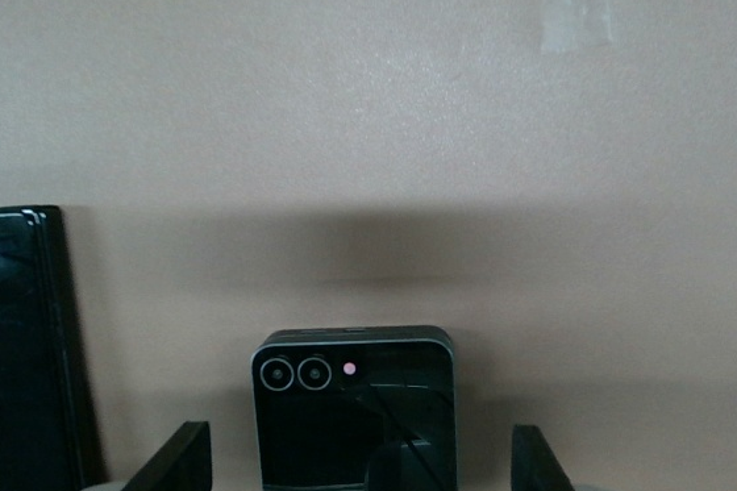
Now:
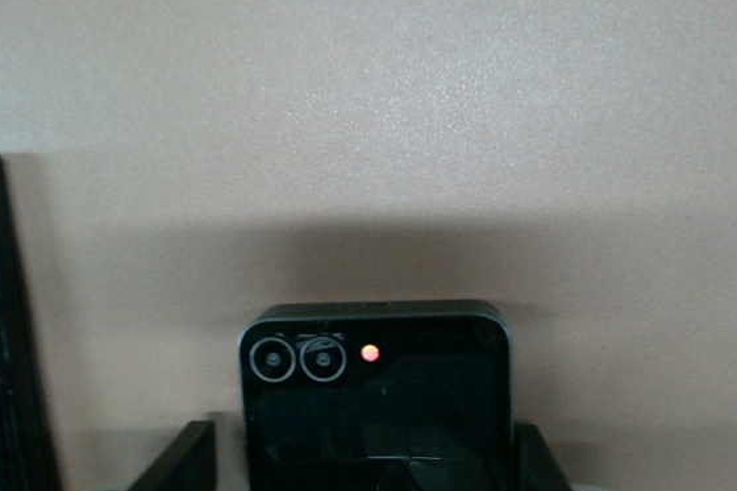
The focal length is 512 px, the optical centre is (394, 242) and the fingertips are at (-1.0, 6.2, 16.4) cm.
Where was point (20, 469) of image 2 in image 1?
[76, 445]
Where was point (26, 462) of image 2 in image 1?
[80, 440]
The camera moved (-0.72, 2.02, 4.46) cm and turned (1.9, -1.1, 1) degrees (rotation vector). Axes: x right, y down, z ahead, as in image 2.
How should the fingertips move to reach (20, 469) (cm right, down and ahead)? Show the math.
In image 1: (76, 445)
Lens distortion: small
Without the rotation = (76, 445) rotated by (-1.9, 1.1, -1) degrees = (89, 468)
Parallax in x = 89 − 20 = 69 px
Pixels from centre = 89 − 394 = -305 px
Depth = (focal length × move right − pixels from centre × move ahead) / parallax = (512 × (-0.72) − (-305) × 4.46) / 69 = (-368.64 − (-1360.3)) / 69 = 991.66 / 69 = 14.4 cm
Right of the camera ≈ -10.7 cm
Down from the camera ≈ 6.4 cm
From the fingertips = (right, down, depth) − fingertips = (-10.7, 6.4, 14.4) − (-1.0, 6.2, 16.4) = (-9.7, 0.2, -2.0) cm
Is that point where the fingertips would close? no
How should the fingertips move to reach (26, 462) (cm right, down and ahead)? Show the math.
In image 1: (80, 440)
Lens distortion: small
Without the rotation = (80, 440) rotated by (-1.9, 1.1, -1) degrees = (93, 463)
Parallax in x = 93 − 26 = 67 px
Pixels from centre = 93 − 394 = -301 px
Depth = (focal length × move right − pixels from centre × move ahead) / parallax = (512 × (-0.72) − (-301) × 4.46) / 67 = (-368.64 − (-1342.46)) / 67 = 973.82 / 67 = 14.5 cm
Right of the camera ≈ -10.6 cm
Down from the camera ≈ 6.3 cm
From the fingertips = (right, down, depth) − fingertips = (-10.6, 6.3, 14.5) − (-1.0, 6.2, 16.4) = (-9.6, 0.1, -1.9) cm
Is that point where the fingertips would close? no
